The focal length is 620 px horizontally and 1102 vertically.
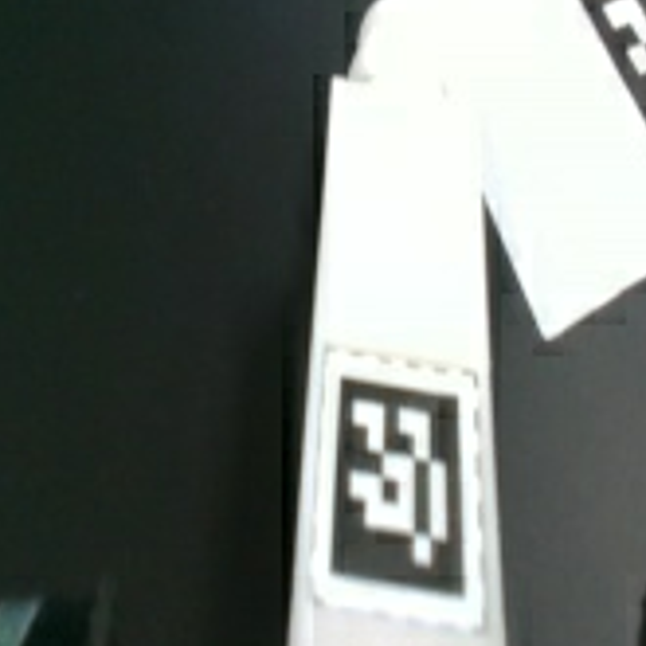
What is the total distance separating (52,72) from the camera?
6.49 inches

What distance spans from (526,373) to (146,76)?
106mm

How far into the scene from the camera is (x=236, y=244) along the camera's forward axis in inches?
5.86

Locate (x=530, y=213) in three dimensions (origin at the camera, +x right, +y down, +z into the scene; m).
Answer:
(0.052, -0.016, 0.154)

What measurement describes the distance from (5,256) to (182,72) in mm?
50

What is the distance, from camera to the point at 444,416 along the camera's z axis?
10.0 cm

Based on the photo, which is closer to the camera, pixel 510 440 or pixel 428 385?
pixel 428 385

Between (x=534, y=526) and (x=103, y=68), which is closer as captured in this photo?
(x=534, y=526)

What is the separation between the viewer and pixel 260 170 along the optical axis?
15.6cm

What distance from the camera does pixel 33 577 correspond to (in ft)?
0.400

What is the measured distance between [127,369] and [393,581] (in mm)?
72

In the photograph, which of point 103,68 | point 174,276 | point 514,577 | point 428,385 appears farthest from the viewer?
point 103,68

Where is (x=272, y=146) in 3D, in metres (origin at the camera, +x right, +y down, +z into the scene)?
(-0.013, -0.025, 0.159)

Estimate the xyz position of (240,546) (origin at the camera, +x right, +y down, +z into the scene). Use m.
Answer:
(-0.016, 0.025, 0.125)

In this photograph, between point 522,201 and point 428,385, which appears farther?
point 522,201

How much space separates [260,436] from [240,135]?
1.96 inches

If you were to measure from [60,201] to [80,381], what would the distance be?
0.098 ft

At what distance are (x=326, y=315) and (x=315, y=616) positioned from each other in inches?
1.19

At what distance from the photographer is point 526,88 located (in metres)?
0.168

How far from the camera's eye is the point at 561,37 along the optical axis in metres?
0.175

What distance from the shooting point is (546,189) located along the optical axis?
0.157 m

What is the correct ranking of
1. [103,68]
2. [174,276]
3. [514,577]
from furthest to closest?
[103,68] > [174,276] > [514,577]

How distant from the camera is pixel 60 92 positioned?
0.534 feet
